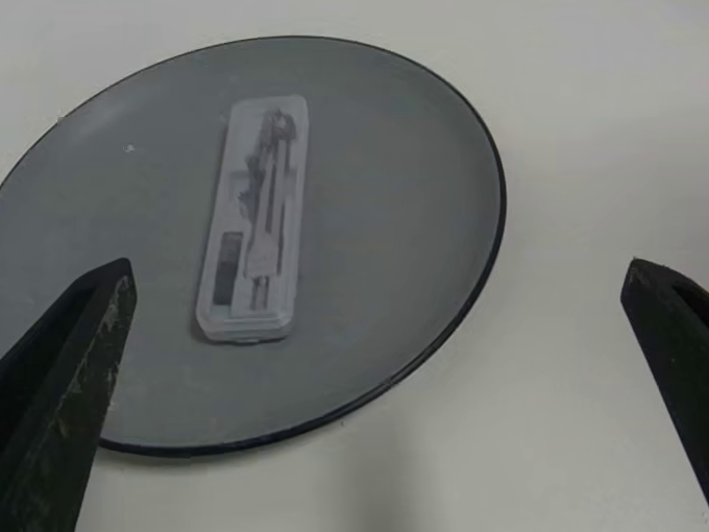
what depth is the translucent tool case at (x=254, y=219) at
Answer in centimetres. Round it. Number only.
29
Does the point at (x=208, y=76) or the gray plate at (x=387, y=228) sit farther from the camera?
point at (x=208, y=76)
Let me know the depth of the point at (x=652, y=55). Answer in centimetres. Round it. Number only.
33
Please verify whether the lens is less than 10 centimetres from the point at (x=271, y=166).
no
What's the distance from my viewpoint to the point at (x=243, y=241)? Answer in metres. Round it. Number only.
0.28
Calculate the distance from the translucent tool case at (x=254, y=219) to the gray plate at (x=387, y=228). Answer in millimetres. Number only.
57
